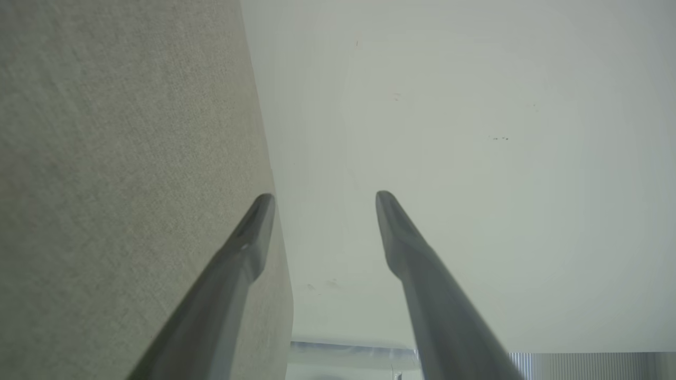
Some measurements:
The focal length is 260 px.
What's the distance from my viewpoint to the spot at pixel (331, 17)? Answer in a sentence. -> The camera depth at the spot at pixel (331, 17) is 18.8 inches.
Is the spot at pixel (268, 281) nearer the camera than the spot at pixel (63, 302), or is it the reverse? Answer in a sentence. -> Between the spot at pixel (268, 281) and the spot at pixel (63, 302), the one closer to the camera is the spot at pixel (63, 302).
The spot at pixel (137, 147) and the spot at pixel (588, 240): which of them is farther from the lens? Answer in a sentence. -> Seen from the camera, of the spot at pixel (137, 147) and the spot at pixel (588, 240) the further one is the spot at pixel (588, 240).
In the actual world, the spot at pixel (588, 240) is how far from the spot at pixel (137, 147)? Answer in a sentence. -> In the real scene, the spot at pixel (588, 240) and the spot at pixel (137, 147) are separated by 40.5 inches, point to point.
What's the range from the camera to the spot at pixel (110, 103)? Answer in a sentence. -> Seen from the camera, the spot at pixel (110, 103) lies at a depth of 5.2 inches.
depth from camera for the spot at pixel (114, 79)
Answer in a sentence. -> The depth of the spot at pixel (114, 79) is 5.3 inches.
how far away is the spot at pixel (110, 103) from the spot at pixel (331, 17)
Answer in a sentence. -> The 3D distance between the spot at pixel (331, 17) and the spot at pixel (110, 103) comes to 17.8 inches.
